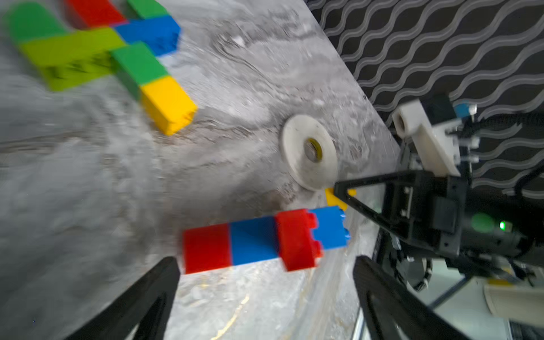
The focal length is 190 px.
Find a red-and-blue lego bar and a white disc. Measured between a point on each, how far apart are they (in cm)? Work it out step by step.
Red-and-blue lego bar: at (293, 235), depth ≈ 11.4 cm
White disc: at (314, 172), depth ≈ 29.1 cm
Difference in the image plane ≈ 6.1 cm
Depth difference = 29.1 - 11.4 = 17.7 cm
Total distance = sqrt(difference in the image plane^2 + depth difference^2) = sqrt(6.1^2 + 17.7^2) = 18.7 cm
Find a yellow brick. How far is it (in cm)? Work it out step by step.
Position in the image: (169, 105)
Opposite edges: (149, 116), (184, 91)
Apparent size = sqrt((184 - 149)^2 + (116 - 91)^2) = 43 px
Actual size ≈ 4.1 cm
Depth = focal length * actual size / apparent size = 190 * 4.1 / 43 = 18.1 cm
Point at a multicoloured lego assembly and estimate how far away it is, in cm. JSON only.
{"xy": [118, 46], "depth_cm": 17.0}
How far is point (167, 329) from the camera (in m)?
0.155
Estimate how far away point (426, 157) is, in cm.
20.9
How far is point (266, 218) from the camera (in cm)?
16.4
